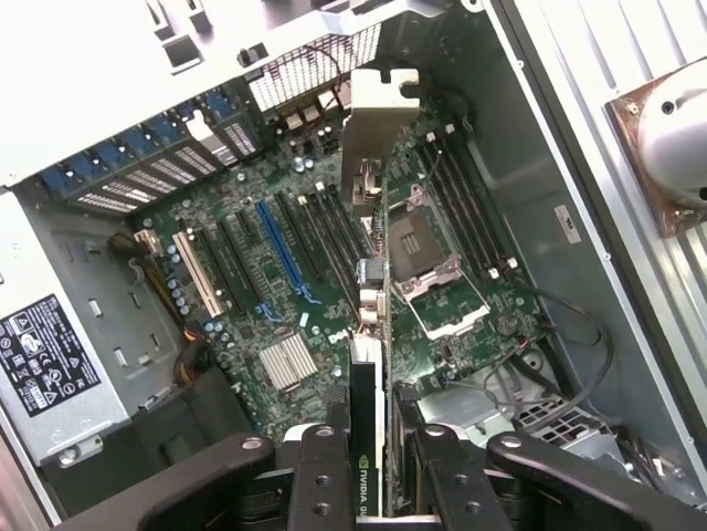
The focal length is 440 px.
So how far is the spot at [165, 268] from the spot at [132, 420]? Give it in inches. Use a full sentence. Measured point to point, the spot at [165, 268] and the spot at [132, 420] are 6.9 in apart.
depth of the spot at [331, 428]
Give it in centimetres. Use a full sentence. The spot at [331, 428] has a depth from the camera of 11.1 cm.
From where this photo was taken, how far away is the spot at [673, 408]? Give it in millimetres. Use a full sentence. The distance between the lens and the spot at [673, 408] is 292 mm.
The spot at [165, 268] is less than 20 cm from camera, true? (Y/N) N
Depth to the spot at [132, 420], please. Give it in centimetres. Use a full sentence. The range from the camera to the spot at [132, 420] is 27.7 cm.
